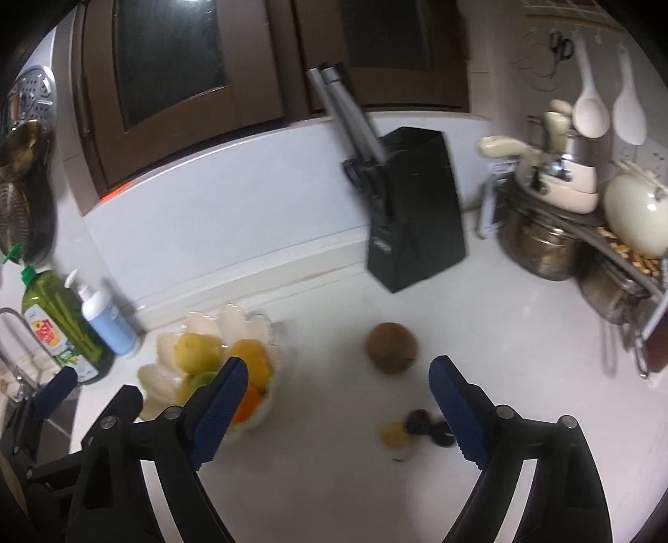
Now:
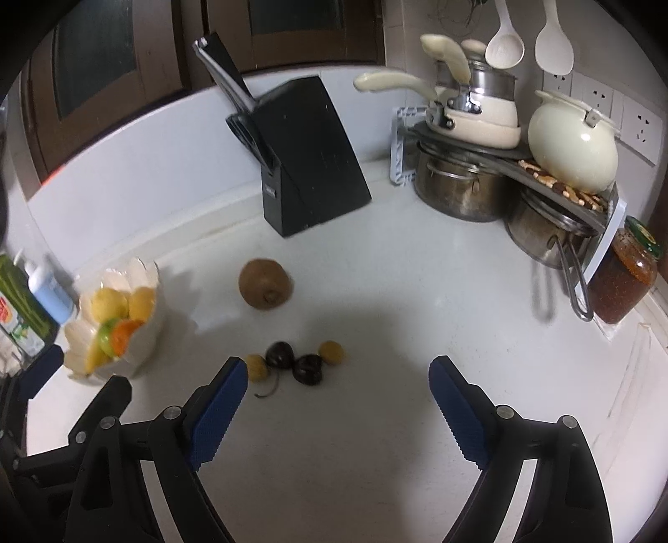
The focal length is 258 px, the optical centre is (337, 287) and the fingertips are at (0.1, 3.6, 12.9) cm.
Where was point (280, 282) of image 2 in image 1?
[412, 349]
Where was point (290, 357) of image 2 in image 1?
[429, 423]
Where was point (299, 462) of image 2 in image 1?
[436, 514]
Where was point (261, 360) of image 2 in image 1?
[401, 428]
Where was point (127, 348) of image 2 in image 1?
[252, 416]
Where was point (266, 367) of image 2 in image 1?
[407, 434]
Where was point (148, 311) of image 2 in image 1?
[264, 373]
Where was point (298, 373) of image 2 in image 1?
[438, 439]
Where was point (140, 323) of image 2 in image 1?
[263, 390]
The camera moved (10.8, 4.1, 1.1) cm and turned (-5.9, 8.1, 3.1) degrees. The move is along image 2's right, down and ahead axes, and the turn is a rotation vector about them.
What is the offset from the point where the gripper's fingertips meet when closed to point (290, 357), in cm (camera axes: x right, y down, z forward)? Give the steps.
Same point in image 1: (429, 423)
Lens distortion: too large to triangulate
Depth by eye ≈ 23.0 cm
Right of the camera ≈ -4.4 cm
Down from the camera ≈ 6.5 cm
From the fingertips = (right, down, depth) − fingertips = (-4.4, 6.5, 23.0) − (0.1, 3.6, 12.9) = (-4.5, 2.9, 10.1) cm
Is that point where the fingertips would close? no
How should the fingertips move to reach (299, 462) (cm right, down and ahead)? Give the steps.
Same point in image 1: (436, 514)
Lens distortion: too large to triangulate
Depth by eye ≈ 17.5 cm
Right of the camera ≈ -3.1 cm
Down from the camera ≈ 14.4 cm
From the fingertips = (right, down, depth) − fingertips = (-3.1, 14.4, 17.5) − (0.1, 3.6, 12.9) = (-3.2, 10.8, 4.6) cm
Is that point where the fingertips would close? no
